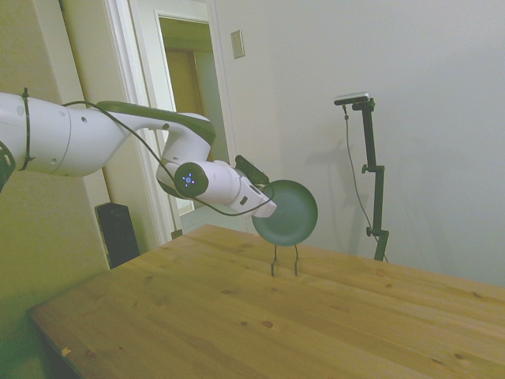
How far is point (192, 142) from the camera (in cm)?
64.8
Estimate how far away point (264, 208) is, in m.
0.724
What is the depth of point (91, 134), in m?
0.485
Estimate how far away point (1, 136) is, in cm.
39.8
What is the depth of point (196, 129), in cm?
64.4
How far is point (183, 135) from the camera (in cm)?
64.1
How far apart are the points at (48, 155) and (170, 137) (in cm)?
25.3
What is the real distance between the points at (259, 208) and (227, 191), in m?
0.110
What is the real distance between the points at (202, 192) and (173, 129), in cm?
14.5
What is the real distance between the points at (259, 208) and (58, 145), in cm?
41.7
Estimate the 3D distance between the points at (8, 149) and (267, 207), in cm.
49.3
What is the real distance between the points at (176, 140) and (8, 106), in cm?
29.2
